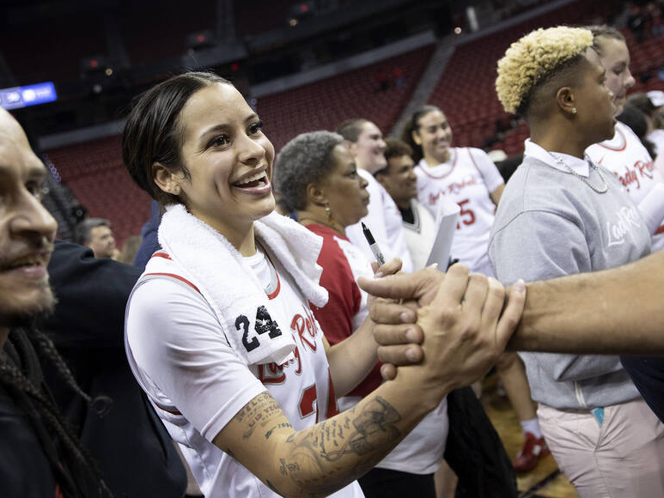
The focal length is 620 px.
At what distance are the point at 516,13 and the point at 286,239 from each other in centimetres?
2094

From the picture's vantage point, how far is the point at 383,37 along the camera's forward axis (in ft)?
74.0

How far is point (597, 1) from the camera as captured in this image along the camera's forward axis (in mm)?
18397

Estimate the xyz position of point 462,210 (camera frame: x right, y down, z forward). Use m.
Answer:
(0.87, -0.25, 4.18)

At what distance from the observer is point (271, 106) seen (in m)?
21.8

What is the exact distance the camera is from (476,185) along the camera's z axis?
4238mm

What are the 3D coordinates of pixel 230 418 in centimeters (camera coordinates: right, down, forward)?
(-19, 31, 112)

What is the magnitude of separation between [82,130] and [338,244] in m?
20.9

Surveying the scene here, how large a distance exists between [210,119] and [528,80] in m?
1.16

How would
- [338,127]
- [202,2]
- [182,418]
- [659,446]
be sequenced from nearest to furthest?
[182,418] → [659,446] → [338,127] → [202,2]

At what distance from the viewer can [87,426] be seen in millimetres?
1558

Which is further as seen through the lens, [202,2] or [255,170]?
[202,2]

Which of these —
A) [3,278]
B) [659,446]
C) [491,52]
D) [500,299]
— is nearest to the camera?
[3,278]

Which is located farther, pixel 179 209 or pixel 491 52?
pixel 491 52

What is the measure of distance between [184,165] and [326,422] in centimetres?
72

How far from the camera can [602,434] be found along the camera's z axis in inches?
69.8

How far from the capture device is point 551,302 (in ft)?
3.41

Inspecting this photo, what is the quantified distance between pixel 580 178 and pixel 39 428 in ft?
5.36

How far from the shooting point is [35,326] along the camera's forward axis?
125cm

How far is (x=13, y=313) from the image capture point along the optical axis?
0.88 meters

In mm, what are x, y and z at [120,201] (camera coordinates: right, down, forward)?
(-6559, -1471, 19057)

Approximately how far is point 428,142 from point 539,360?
2.70m
